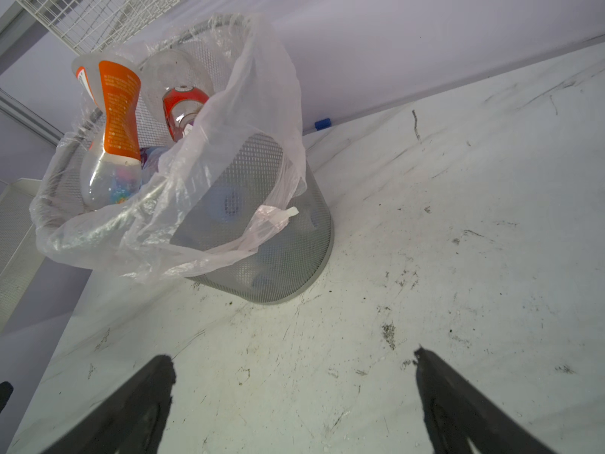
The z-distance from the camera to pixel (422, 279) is 34cm.
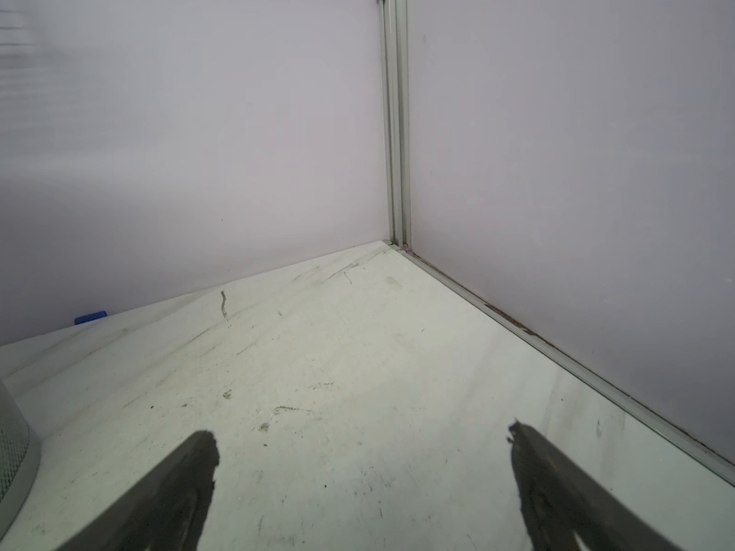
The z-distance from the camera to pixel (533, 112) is 32cm.
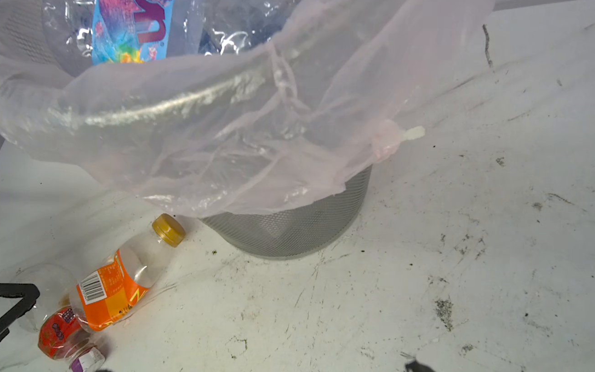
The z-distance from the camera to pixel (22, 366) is 34cm.
